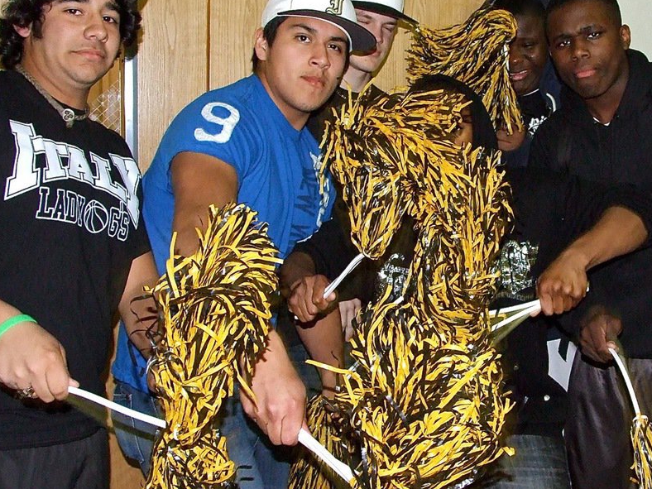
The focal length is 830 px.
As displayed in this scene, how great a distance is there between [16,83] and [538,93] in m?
1.45

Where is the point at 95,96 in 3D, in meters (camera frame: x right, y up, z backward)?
(-0.76, 0.49, -2.78)

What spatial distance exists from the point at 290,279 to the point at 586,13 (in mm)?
1026

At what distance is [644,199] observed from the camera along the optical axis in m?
1.86

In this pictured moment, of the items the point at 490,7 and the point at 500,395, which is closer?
the point at 500,395

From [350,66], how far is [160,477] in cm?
135

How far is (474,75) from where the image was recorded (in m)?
2.37

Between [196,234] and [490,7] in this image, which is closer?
[196,234]

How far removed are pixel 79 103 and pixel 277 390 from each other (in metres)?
0.74

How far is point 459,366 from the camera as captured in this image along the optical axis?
4.44ft

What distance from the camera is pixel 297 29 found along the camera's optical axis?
1.83m

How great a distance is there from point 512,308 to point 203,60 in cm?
165

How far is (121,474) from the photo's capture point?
2941 millimetres

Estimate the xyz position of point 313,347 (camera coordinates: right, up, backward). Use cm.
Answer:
(-3, -24, -190)

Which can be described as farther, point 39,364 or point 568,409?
point 568,409

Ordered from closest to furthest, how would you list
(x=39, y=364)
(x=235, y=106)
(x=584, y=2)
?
(x=39, y=364)
(x=235, y=106)
(x=584, y=2)

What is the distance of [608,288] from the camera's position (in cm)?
203

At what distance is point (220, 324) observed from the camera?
1268 mm

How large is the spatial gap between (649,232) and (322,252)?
74 cm

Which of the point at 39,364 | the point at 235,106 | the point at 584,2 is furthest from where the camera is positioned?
the point at 584,2

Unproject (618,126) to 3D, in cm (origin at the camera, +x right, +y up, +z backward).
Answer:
(73, 30, -206)

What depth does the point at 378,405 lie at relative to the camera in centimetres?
133

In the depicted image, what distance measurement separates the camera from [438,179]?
1.53 meters
